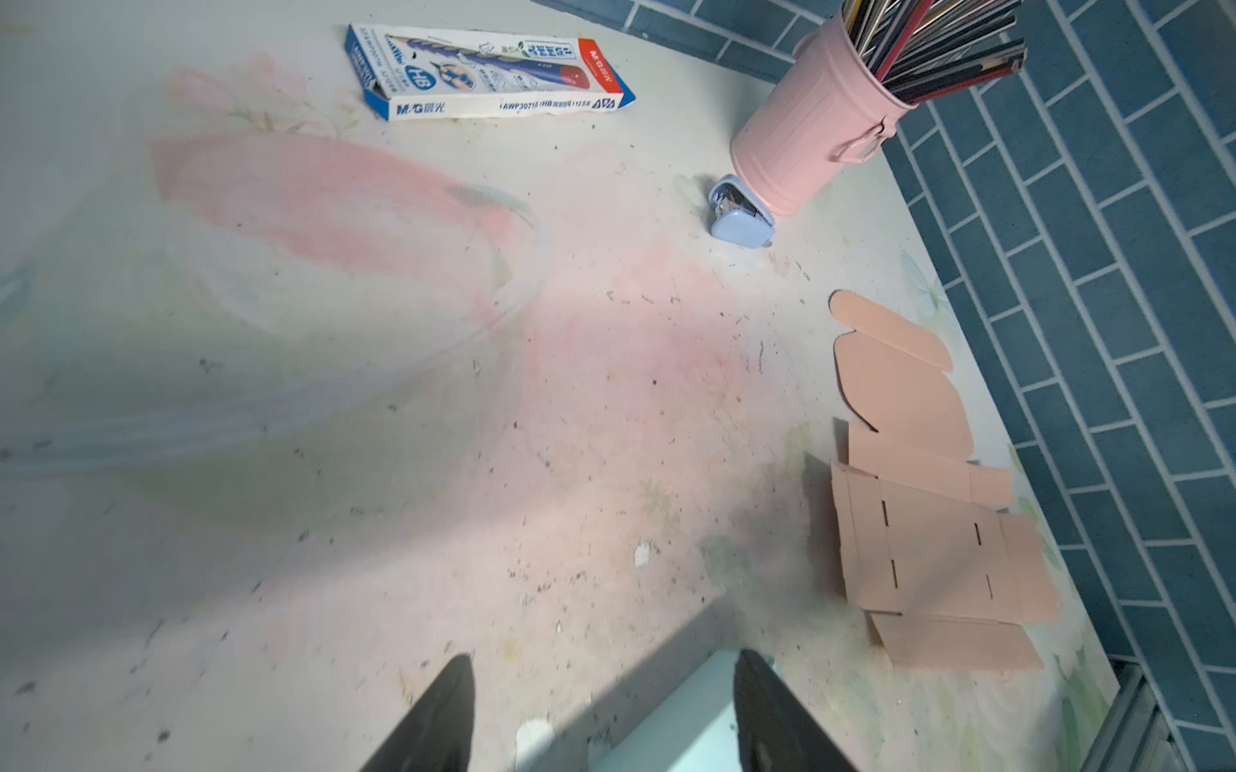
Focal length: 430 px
> Drag the box located at (431,73) horizontally toward the nearest side edge of the frame. Which of its sides is at the back, right or left?
[A] right
[B] left
A
> If you kept only the pixel columns with index below width / 2, would the part of the box located at (431,73) still be visible?
[A] no
[B] yes
B
